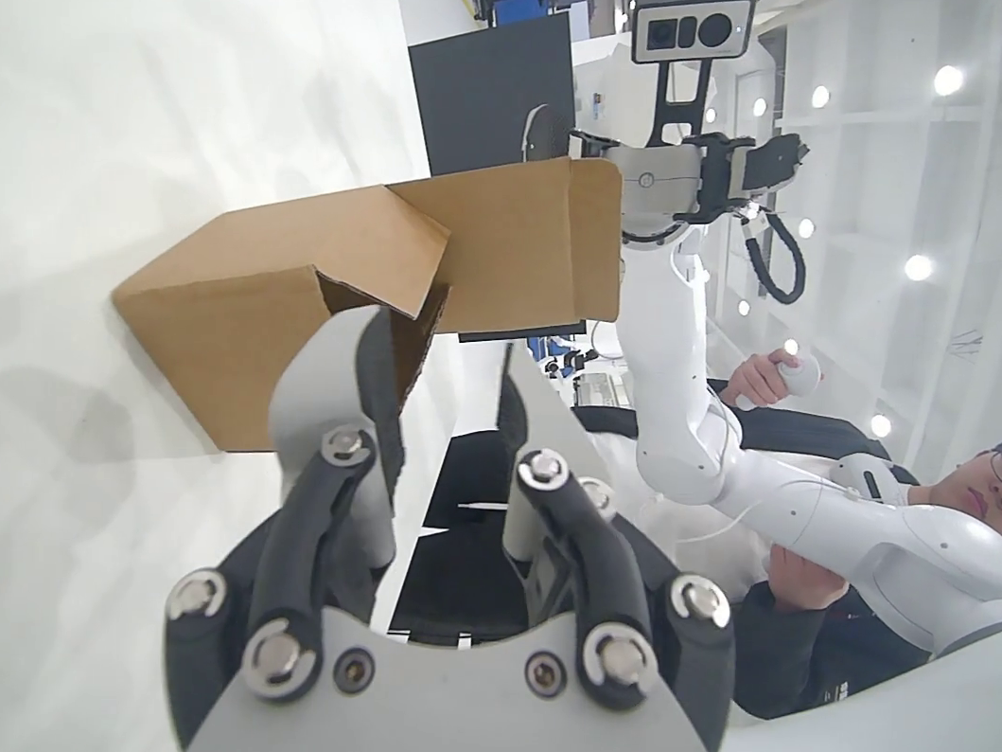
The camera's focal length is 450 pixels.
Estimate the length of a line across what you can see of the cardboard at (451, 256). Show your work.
True size ~ 19.4 cm
Edge pixels: (156, 363), (619, 196)
Size in the image = sqrt((619 - 156)**2 + (363 - 196)**2) = 492 px
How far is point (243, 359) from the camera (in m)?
0.165
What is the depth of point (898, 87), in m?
3.986
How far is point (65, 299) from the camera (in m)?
0.141
